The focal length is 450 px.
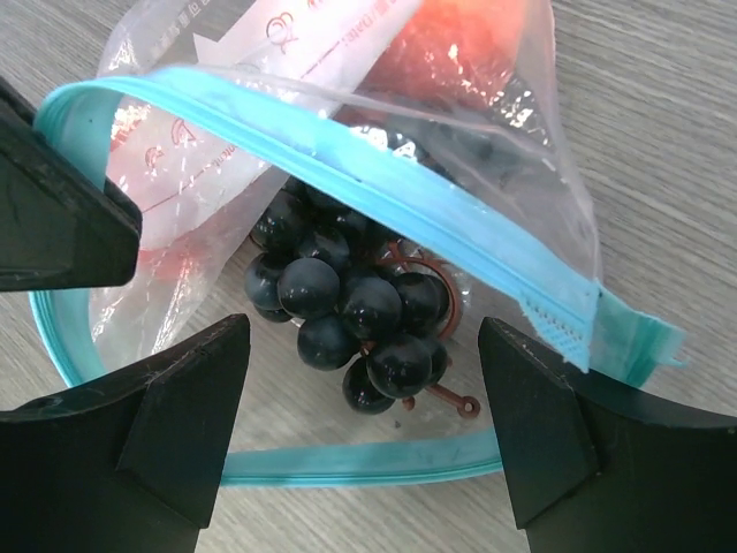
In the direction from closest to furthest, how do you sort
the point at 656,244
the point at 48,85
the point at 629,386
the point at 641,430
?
the point at 641,430 → the point at 629,386 → the point at 656,244 → the point at 48,85

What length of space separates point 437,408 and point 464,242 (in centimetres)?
10.6

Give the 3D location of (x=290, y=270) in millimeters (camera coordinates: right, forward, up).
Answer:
(-23, 133, 2)

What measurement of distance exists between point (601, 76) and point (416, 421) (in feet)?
0.472

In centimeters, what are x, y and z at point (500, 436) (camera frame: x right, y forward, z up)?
(3.7, 12.7, -4.5)

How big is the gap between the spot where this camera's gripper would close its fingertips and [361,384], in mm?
17

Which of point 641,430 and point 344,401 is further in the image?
point 344,401

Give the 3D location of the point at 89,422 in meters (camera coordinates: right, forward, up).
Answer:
(-0.042, 0.067, -0.022)

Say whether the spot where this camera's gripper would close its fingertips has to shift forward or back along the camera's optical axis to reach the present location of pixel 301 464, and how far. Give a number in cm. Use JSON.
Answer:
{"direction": "forward", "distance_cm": 2.6}

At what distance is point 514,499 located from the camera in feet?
0.378

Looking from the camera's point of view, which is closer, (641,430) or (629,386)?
(641,430)

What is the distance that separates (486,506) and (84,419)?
0.449 ft

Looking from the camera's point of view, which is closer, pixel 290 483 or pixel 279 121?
pixel 279 121

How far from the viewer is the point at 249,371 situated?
0.627ft

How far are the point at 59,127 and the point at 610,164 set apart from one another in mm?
162

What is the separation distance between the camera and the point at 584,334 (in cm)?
8.6

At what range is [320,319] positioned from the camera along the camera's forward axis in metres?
0.137

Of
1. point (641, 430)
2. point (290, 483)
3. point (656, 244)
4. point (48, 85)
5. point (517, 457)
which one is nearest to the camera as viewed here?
point (641, 430)

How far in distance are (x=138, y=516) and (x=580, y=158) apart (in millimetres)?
167

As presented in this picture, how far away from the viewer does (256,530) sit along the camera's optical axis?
0.595ft

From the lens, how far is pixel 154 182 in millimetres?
139

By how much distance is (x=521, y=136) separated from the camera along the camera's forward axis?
0.512 feet

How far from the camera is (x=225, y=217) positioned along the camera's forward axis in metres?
0.141

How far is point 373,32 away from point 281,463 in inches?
6.09

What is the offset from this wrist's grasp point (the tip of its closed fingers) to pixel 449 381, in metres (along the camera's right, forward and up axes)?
(0.032, 0.017, -0.021)

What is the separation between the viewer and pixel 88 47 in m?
0.245

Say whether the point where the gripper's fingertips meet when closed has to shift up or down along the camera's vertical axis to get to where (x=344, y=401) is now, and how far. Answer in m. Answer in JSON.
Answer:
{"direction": "down", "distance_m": 0.031}
